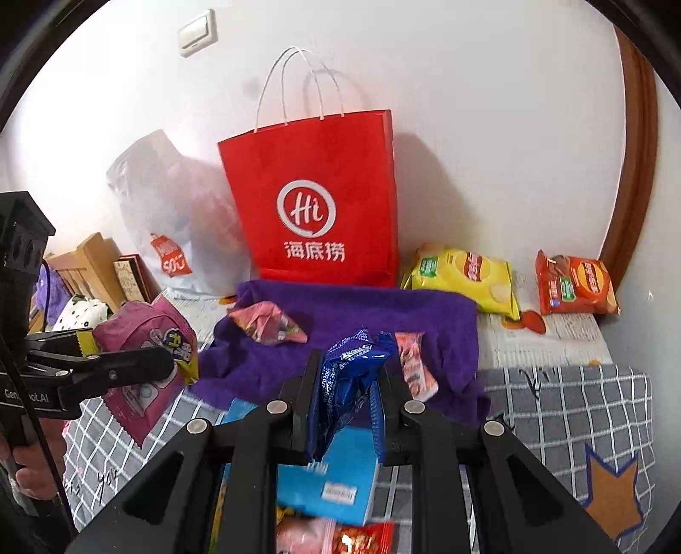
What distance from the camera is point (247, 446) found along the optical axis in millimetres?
59

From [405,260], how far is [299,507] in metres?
0.416

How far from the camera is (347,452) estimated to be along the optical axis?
185 mm

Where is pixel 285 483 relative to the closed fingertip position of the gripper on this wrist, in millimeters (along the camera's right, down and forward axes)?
(-50, 121, 38)

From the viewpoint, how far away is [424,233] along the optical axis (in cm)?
43.5

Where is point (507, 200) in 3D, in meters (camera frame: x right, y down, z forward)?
(0.270, -0.149, 0.360)

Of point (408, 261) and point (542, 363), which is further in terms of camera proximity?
point (408, 261)

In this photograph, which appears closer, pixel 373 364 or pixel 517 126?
pixel 373 364

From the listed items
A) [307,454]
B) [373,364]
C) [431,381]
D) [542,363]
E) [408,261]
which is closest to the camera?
[307,454]

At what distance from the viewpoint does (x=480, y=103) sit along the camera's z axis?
27.5cm

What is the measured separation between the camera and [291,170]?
0.301 meters

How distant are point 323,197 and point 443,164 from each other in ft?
0.657

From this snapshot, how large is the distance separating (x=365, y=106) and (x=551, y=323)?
1.454 ft

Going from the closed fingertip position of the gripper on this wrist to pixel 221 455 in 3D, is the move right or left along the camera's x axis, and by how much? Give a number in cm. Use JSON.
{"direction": "left", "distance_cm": 4.0}

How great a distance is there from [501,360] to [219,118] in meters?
0.585

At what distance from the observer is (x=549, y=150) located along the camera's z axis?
282mm

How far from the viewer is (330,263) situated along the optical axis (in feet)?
1.249

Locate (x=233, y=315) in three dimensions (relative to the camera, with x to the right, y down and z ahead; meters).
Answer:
(-0.153, 0.035, 0.334)

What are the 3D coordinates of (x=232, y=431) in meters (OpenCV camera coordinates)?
(-0.037, 0.045, 0.071)

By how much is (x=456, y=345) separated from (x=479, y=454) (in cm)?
25.0

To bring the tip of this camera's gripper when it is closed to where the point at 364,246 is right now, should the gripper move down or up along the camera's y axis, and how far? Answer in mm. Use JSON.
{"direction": "up", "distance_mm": 95}

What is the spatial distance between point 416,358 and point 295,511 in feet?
0.666

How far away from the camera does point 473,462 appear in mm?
62

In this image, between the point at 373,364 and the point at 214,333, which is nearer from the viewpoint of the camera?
the point at 373,364

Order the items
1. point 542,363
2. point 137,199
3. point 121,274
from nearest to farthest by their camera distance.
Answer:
1. point 542,363
2. point 137,199
3. point 121,274

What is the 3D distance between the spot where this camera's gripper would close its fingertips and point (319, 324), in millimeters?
253

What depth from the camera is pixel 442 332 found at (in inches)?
12.76
